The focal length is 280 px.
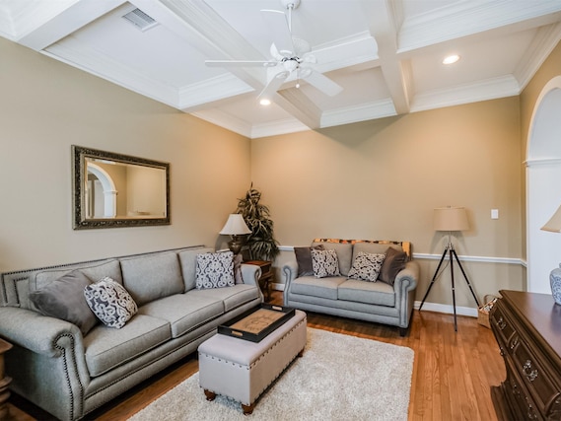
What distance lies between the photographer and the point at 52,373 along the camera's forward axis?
1.80 m

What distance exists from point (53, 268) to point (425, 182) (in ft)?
14.5

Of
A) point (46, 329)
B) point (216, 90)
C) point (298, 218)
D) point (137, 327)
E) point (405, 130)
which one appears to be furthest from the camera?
point (298, 218)

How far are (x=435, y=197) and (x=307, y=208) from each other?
6.38 ft

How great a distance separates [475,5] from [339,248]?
3.00 m

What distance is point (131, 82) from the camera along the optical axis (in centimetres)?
318

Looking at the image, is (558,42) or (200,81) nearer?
(558,42)

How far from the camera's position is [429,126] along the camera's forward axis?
3881 millimetres

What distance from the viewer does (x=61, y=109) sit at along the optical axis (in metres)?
2.64

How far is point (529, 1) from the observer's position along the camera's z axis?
2.01m

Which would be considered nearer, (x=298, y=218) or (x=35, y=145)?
(x=35, y=145)

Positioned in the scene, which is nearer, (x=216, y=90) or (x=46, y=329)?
(x=46, y=329)

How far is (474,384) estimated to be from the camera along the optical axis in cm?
223

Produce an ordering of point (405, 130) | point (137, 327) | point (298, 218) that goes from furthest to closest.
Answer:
1. point (298, 218)
2. point (405, 130)
3. point (137, 327)

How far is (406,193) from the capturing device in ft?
13.2

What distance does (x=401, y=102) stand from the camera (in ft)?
11.7

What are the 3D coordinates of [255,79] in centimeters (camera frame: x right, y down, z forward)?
(-25, -136, 288)

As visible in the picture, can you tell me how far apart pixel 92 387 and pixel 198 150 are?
3.07 m

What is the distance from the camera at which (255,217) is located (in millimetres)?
4877

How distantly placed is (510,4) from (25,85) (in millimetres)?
3936

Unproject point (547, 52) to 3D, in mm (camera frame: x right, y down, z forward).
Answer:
(2442, -1441, 2511)

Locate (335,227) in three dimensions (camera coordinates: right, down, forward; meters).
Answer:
(0.91, 0.27, 4.55)

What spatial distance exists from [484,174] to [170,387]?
424cm
